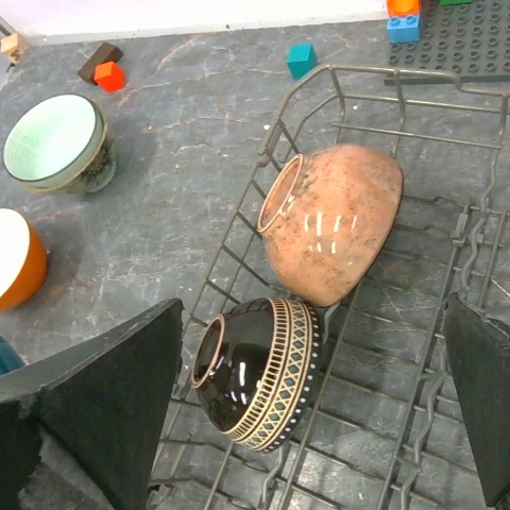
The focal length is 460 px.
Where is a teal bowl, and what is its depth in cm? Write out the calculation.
Position in the image: (58, 146)
Endpoints: (5, 143), (113, 143)
Size in the image = 113 - 5 = 108 px
True size ≈ 12.2 cm
Depth = focal length · true size / size in the image = 460 · 12.2 / 108 = 52.0 cm
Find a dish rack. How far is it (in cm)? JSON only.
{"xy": [496, 241], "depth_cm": 37.2}
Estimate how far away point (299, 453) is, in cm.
35.2
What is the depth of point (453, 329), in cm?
14.0
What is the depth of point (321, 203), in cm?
30.1
